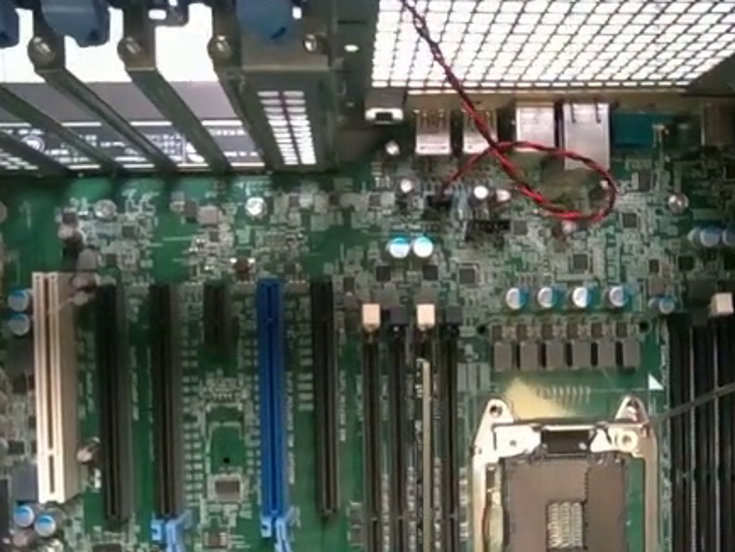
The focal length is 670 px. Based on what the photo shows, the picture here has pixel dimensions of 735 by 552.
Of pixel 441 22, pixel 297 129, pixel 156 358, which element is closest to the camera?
pixel 441 22

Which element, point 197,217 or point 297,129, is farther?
point 197,217

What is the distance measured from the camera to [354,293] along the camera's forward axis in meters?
0.266

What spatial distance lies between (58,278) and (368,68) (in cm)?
13.7

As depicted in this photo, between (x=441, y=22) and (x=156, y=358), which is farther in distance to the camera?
(x=156, y=358)

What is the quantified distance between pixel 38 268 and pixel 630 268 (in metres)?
0.236

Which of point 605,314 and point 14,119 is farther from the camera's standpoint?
point 605,314

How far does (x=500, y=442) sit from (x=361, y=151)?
12.9 cm

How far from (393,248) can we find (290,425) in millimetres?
81

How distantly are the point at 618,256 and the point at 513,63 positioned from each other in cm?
9.9

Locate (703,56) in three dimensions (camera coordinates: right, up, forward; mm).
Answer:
(106, 69, 212)

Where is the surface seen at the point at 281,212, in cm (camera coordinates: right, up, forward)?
(-3.4, 2.5, 26.8)

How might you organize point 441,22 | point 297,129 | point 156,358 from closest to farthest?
point 441,22, point 297,129, point 156,358

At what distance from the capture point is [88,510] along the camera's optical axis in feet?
0.844

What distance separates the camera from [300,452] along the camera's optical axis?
261 mm

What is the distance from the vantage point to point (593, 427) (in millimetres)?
263

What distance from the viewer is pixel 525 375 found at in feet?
0.873

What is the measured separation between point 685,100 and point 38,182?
0.248 metres

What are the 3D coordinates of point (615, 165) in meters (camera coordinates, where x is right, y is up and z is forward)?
(0.101, 0.045, 0.273)

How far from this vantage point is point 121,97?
0.597ft

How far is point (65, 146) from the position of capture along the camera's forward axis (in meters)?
0.227

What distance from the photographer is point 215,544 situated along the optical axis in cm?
25.7

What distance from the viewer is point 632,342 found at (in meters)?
0.263
